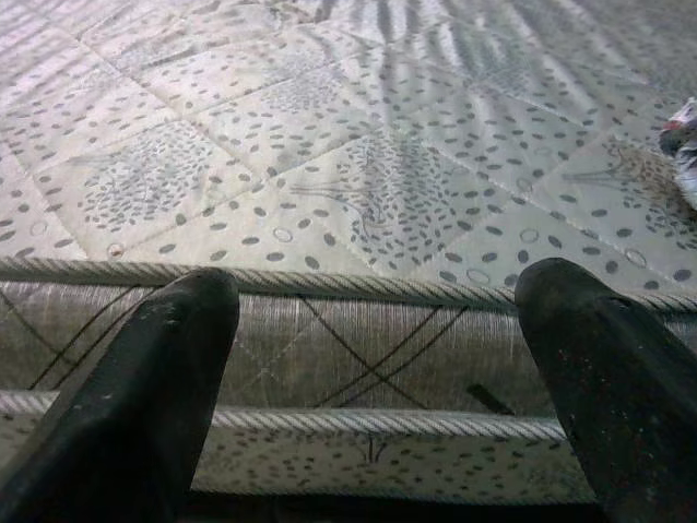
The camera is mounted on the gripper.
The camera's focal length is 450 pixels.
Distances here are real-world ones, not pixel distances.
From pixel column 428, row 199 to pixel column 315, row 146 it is 0.083 meters.
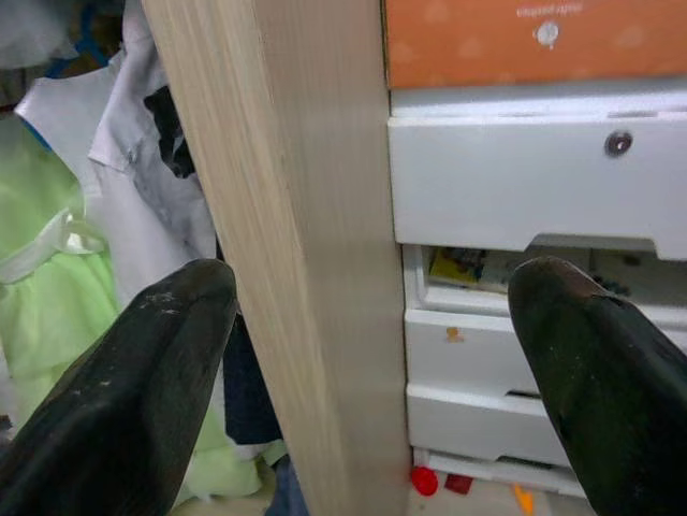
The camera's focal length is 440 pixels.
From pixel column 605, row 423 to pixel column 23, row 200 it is 0.628 meters.
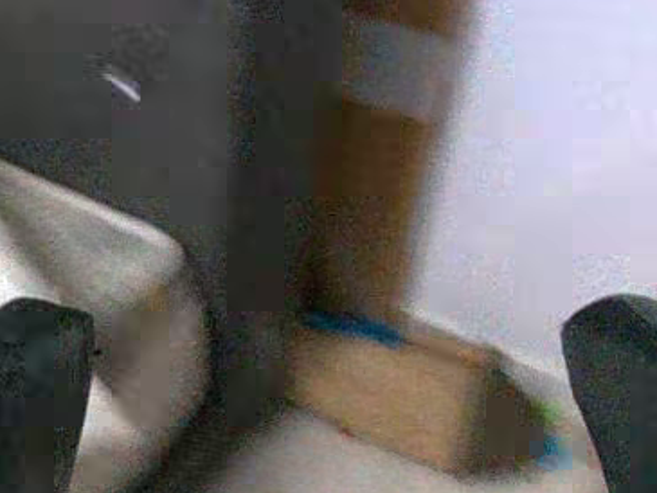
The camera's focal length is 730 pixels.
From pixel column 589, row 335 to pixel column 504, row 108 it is 0.912 meters.
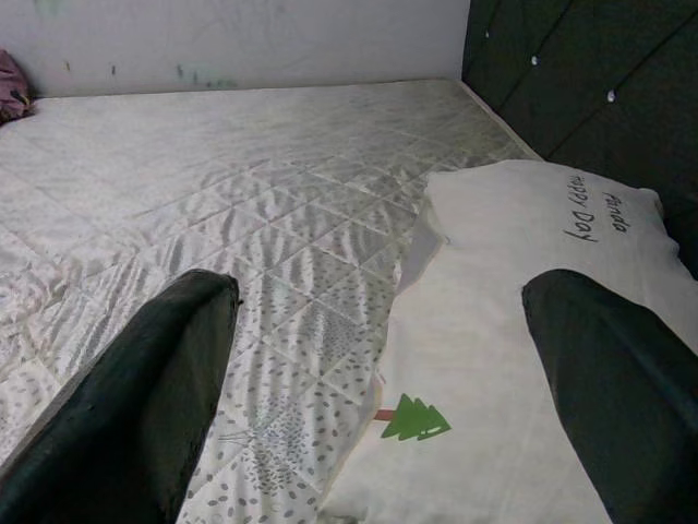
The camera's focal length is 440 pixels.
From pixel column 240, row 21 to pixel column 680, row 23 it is 1.018 meters.
